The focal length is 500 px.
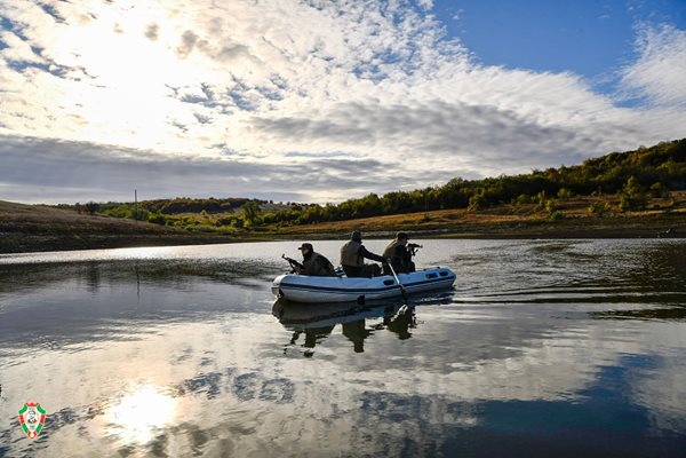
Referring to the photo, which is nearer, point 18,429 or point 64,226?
point 18,429

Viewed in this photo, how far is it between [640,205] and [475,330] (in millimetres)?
70599

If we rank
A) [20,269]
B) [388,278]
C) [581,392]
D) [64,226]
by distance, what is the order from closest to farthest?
[581,392], [388,278], [20,269], [64,226]

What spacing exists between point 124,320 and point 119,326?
1.15m

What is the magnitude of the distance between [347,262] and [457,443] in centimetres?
1179

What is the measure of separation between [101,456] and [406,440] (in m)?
3.50

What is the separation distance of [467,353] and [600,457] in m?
4.31

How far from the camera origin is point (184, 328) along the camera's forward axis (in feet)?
42.9

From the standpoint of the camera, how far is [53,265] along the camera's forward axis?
36625mm

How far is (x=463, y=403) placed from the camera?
275 inches

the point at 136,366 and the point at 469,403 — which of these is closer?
the point at 469,403

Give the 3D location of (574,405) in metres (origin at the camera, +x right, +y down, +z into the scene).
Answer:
(3.10, 2.37, 6.75)

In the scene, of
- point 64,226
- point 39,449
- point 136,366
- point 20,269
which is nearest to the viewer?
point 39,449

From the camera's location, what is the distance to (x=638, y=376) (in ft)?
25.9

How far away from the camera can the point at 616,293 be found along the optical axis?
16422 millimetres

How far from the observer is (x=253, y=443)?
5941 millimetres

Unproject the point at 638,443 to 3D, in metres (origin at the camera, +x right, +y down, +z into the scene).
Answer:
(3.28, 2.38, 5.59)

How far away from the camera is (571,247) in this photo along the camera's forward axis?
4041 cm

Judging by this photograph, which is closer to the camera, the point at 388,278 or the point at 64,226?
the point at 388,278

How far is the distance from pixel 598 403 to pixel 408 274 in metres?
11.8

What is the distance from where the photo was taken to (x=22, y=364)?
9695mm

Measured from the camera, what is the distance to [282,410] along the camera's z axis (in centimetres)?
695

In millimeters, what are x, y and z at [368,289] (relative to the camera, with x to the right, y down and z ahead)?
(852, 1989, 16672)
